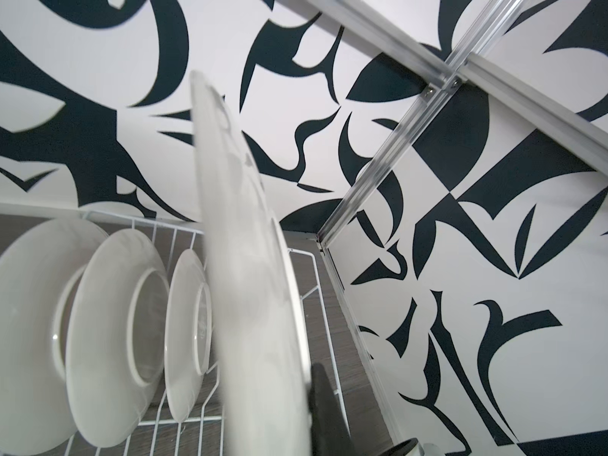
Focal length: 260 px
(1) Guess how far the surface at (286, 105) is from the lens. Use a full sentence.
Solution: The surface at (286, 105) lies at roughly 426 millimetres from the camera.
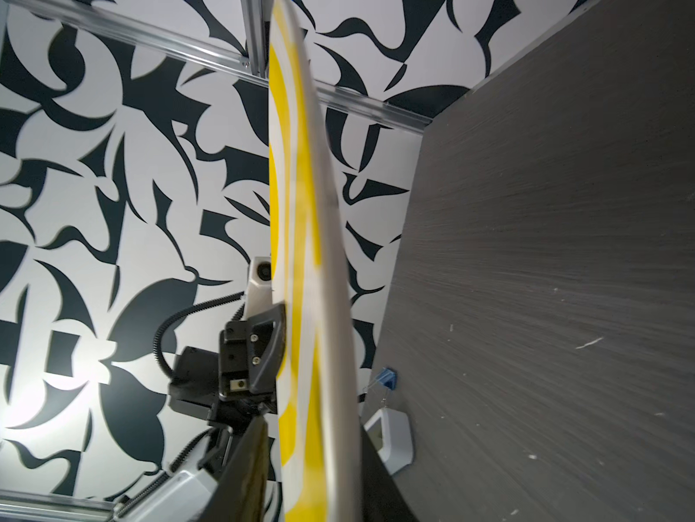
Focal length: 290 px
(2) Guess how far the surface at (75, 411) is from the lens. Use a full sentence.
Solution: The surface at (75, 411) lies at roughly 603 millimetres from the camera.
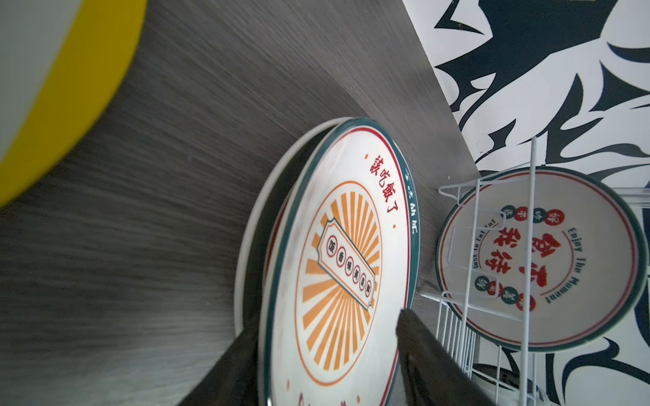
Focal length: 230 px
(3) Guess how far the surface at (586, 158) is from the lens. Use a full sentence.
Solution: The surface at (586, 158) lies at roughly 508 millimetres from the camera.
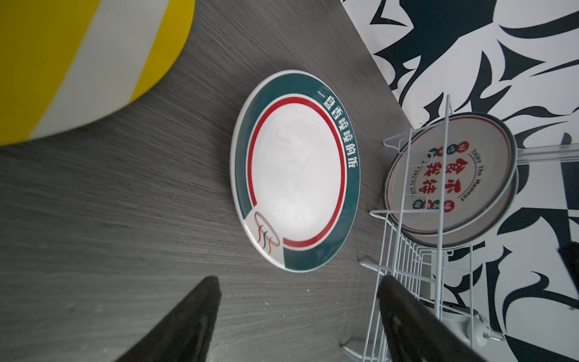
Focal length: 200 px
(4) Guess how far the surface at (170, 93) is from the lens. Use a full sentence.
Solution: The surface at (170, 93) lies at roughly 150 millimetres from the camera.
